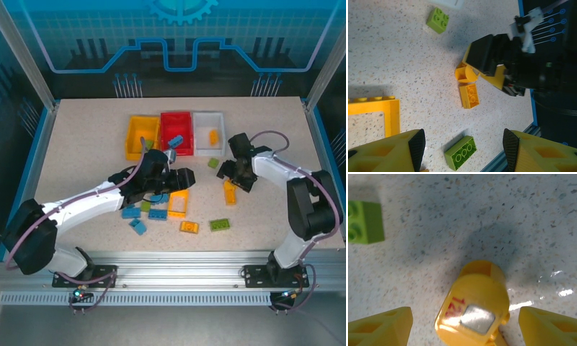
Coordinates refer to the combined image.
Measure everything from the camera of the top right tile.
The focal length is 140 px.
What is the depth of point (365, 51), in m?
0.18
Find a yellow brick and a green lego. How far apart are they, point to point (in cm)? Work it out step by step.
Yellow brick: at (469, 94), depth ≈ 28.8 cm
Green lego: at (459, 152), depth ≈ 26.4 cm
Difference in the image plane ≈ 10.9 cm
Depth difference = 28.8 − 26.4 = 2.4 cm
Straight-line distance = √(difference in the image plane² + depth difference²) = √(10.9² + 2.4²) = 11.2 cm
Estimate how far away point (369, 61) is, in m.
0.19
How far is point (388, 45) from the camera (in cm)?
20.4
